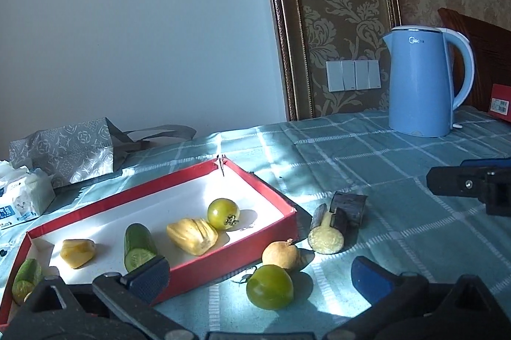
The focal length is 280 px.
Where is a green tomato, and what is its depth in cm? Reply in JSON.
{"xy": [223, 214], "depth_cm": 28.2}
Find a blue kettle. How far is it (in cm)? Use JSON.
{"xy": [423, 79], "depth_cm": 45.3}
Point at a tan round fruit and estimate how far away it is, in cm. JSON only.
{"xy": [281, 254], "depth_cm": 22.2}
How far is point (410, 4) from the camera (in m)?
0.682
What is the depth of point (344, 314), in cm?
18.2
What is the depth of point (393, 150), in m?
0.440
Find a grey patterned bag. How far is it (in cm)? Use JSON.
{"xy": [69, 152], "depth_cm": 48.4}
